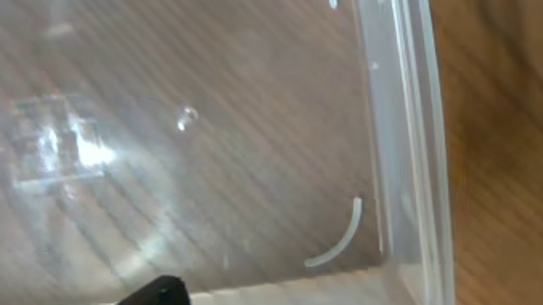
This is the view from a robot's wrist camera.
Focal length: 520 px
the surface at (x=158, y=265) distance from viewpoint:
25 centimetres
the surface at (x=526, y=302) distance from viewpoint:
23 centimetres
the surface at (x=428, y=40) distance from viewpoint:
14 centimetres
the surface at (x=167, y=177) distance from viewpoint:
25 centimetres
